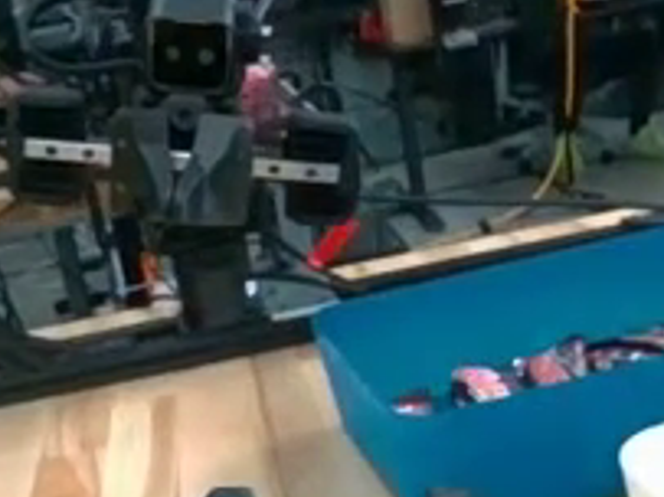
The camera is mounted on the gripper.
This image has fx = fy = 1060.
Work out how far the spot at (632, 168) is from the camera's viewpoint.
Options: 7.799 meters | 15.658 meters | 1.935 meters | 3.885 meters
3.885 meters
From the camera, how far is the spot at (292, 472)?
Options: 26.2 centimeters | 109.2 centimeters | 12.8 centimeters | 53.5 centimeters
53.5 centimeters
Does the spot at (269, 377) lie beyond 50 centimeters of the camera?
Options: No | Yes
Yes
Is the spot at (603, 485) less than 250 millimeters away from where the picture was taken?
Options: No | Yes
No
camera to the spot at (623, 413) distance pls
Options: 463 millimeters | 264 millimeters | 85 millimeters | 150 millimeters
463 millimeters
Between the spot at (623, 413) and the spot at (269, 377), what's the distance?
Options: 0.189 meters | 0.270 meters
0.270 meters
